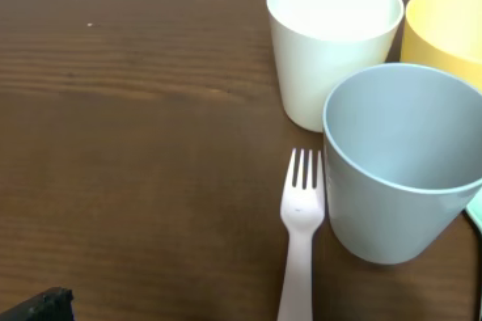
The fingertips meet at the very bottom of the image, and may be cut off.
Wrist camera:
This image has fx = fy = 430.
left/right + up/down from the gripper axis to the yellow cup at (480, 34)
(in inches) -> It's 5.0 inches right and 1.1 inches up.
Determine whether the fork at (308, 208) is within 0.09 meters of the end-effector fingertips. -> no
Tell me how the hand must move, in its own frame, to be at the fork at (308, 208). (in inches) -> It's 0.9 inches right, 2.4 inches down and 5.5 inches forward.
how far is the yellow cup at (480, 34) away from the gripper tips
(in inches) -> Around 9.2 inches to the yellow cup at (480, 34).
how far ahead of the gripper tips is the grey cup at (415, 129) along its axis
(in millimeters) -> Around 133 millimeters forward.
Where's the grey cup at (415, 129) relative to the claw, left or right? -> Pretty sure it's right.
